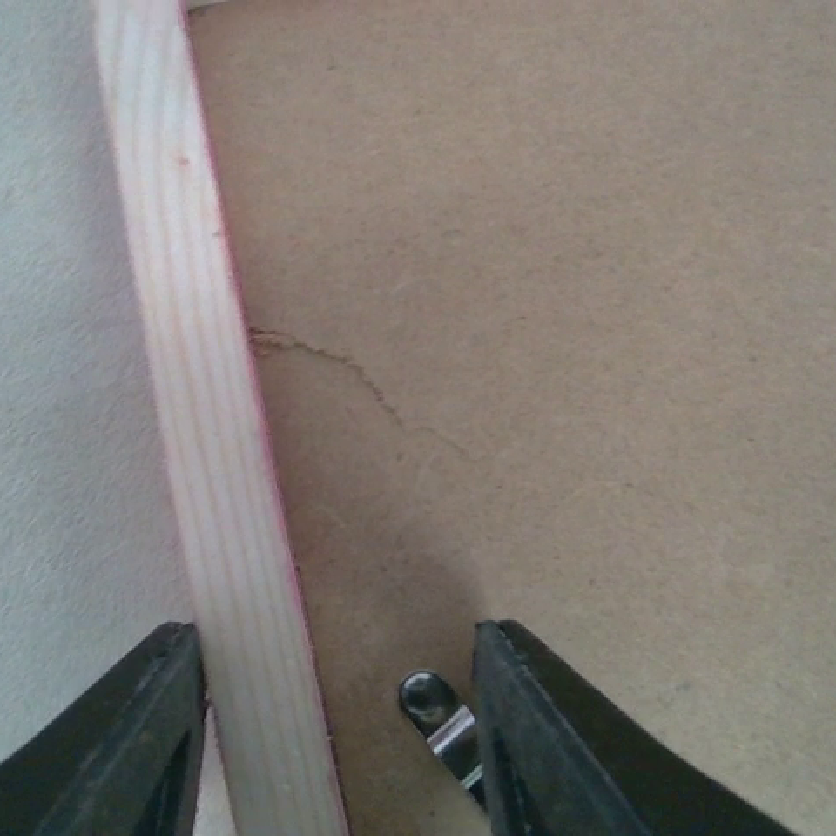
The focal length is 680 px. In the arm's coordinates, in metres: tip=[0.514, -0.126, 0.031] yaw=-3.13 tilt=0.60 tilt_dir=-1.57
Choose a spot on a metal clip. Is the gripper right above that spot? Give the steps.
Metal clip: at (443, 716)
Going straight down, the gripper lands at: (341, 645)
Gap right in the picture: about 0.016 m
Gap up in the picture: about -0.009 m
Picture right, in the arm's axes = (cos(yaw), sin(yaw)) = (cos(-3.13), sin(-3.13)) = (-1.000, -0.012)
Picture up, in the arm's axes = (-sin(yaw), cos(yaw)) = (0.012, -1.000)
Move = gap right * picture right + gap up * picture up = 0.016 * (-1.000, -0.012) + (-0.009) * (0.012, -1.000) = (-0.016, 0.009) m
Target = tip + move = (0.514, -0.126) + (-0.016, 0.009) = (0.498, -0.117) m
Length of the move = sqrt((-0.016)^2 + 0.009^2) = 0.018 m
Lined up (within 0.02 m)? 0.018 < 0.02, so yes
